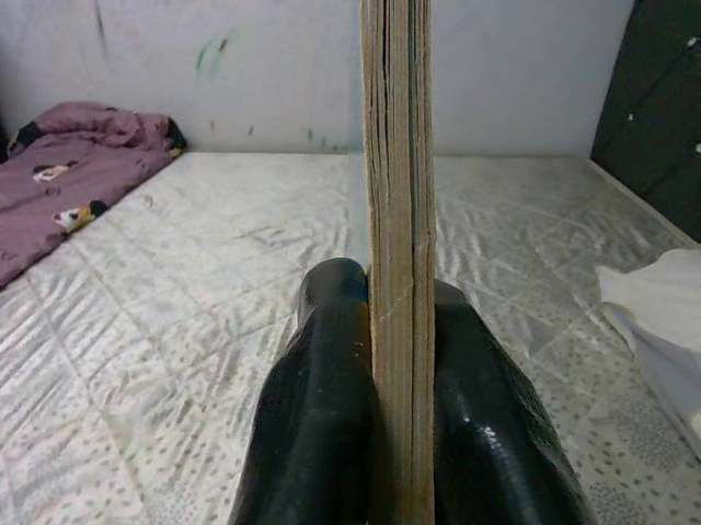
In camera coordinates, pixel (107, 33) has a depth of 50.4 inches.
Looking through the camera, pixel (666, 468) is about 19.3 inches away.
The estimated depth of pixel (612, 440) from the camera is 20.5 inches.
Pixel (588, 154) and pixel (666, 468) are 42.2 inches apart.
Seen from the camera, pixel (140, 403) lies at a depth of 22.2 inches.
In this image, the depth of pixel (588, 154) is roughly 52.5 inches.
The camera sees pixel (570, 280) at a depth of 31.4 inches.
